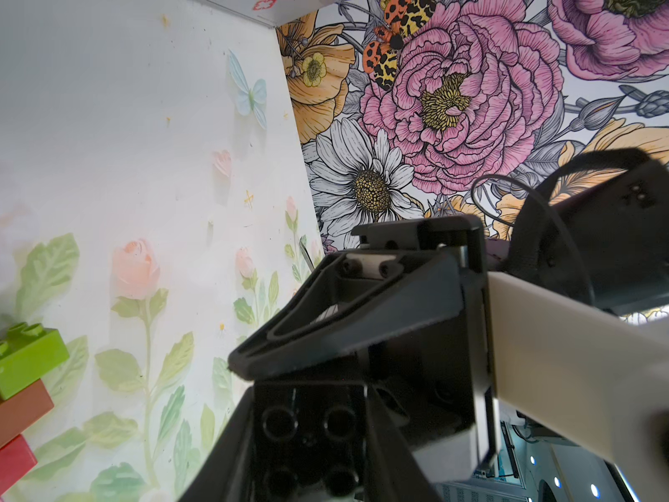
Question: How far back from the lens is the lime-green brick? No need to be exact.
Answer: 15cm

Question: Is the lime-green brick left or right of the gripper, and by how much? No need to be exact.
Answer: 16cm left

